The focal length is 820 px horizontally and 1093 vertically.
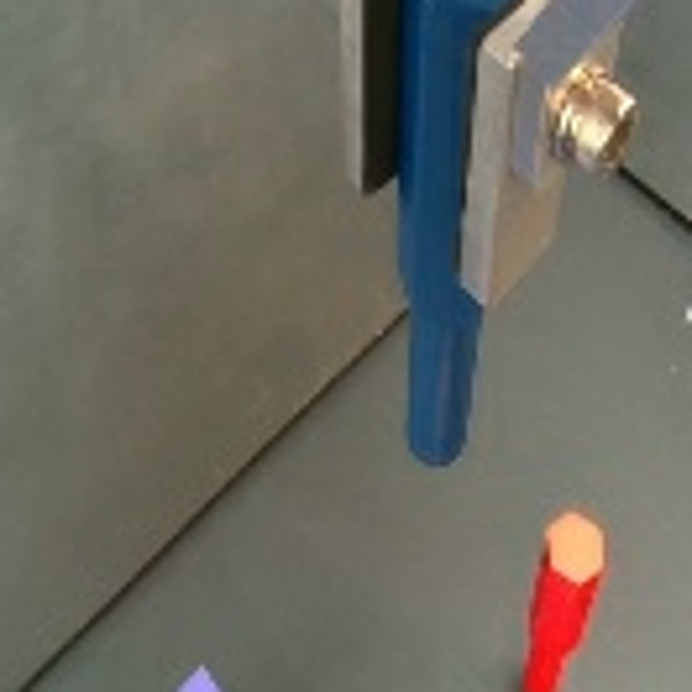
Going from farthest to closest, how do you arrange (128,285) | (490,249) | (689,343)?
(689,343) > (128,285) > (490,249)

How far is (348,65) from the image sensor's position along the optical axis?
147 mm

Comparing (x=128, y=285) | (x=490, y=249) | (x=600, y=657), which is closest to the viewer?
(x=490, y=249)

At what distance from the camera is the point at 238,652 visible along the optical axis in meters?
0.392

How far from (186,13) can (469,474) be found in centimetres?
22.8

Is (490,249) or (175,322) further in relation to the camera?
(175,322)

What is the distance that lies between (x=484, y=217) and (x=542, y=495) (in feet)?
0.993

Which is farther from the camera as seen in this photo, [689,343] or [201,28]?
[689,343]

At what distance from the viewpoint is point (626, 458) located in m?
0.430

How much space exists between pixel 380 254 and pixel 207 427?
0.404ft

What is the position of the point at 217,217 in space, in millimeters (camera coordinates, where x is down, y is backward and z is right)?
(-49, -423, -65)

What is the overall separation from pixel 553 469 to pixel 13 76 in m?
0.299

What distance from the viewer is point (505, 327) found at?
47.6 cm

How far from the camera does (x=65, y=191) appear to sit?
15.32 inches

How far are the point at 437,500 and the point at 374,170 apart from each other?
28.2 cm

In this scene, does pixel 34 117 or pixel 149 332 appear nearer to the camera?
pixel 34 117

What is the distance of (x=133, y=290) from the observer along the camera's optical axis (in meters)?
0.404

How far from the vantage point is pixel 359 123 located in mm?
152

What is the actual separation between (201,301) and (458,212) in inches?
11.16

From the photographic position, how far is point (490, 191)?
136mm

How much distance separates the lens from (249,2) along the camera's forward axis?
43.1cm

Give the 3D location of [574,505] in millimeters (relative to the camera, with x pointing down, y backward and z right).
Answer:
(62, -418, 118)

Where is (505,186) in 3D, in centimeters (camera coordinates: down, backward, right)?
(-2.0, -13.6, 2.7)
